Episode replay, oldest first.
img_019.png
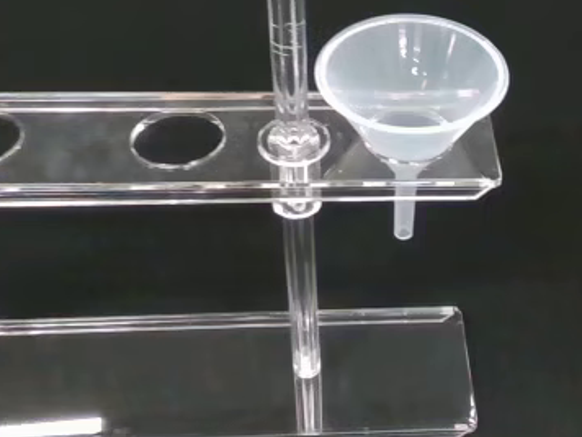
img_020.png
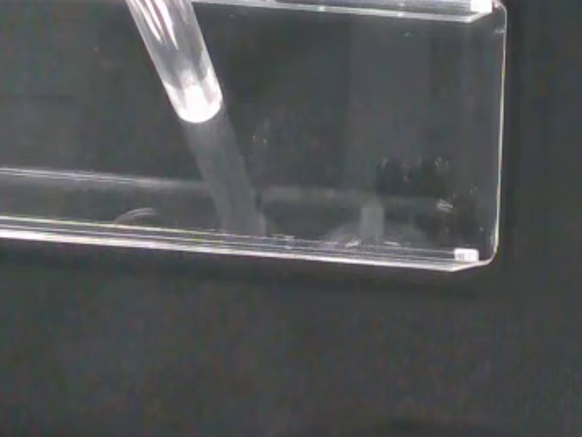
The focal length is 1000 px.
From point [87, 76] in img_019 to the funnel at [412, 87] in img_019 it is 43.8cm.
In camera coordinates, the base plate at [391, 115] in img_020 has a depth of 32.7cm.
